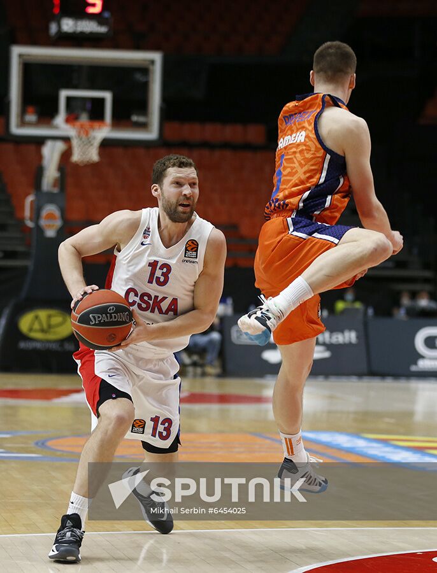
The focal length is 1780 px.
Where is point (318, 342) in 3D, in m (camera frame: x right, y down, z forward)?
(1.72, 0.96, 30.52)

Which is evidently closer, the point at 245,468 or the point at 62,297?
the point at 245,468

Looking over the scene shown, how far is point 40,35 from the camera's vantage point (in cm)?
4134

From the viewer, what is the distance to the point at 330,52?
369 inches

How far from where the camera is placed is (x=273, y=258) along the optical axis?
9.31 metres

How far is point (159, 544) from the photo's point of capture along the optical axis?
331 inches

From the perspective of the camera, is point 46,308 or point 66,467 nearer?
point 66,467

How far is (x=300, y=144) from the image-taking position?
9.34 metres

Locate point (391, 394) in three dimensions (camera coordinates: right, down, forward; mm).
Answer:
(2482, 1550, 25484)

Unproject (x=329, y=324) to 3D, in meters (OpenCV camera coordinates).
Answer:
(1.92, 0.65, 30.67)

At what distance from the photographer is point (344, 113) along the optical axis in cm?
912

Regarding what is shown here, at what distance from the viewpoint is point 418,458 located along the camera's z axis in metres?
14.0

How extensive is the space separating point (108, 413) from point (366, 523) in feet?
7.32

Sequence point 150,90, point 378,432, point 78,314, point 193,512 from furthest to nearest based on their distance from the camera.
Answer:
point 150,90
point 378,432
point 193,512
point 78,314

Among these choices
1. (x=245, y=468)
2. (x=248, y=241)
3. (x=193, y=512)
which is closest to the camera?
(x=193, y=512)

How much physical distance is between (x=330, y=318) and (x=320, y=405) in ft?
30.4

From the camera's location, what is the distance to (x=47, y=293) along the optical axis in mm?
29766

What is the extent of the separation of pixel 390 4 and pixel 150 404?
1511 inches

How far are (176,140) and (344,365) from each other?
1470 cm

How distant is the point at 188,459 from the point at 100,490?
2.34m

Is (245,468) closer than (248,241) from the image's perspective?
Yes

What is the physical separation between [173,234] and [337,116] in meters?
1.05

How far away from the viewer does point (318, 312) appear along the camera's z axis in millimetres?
9609
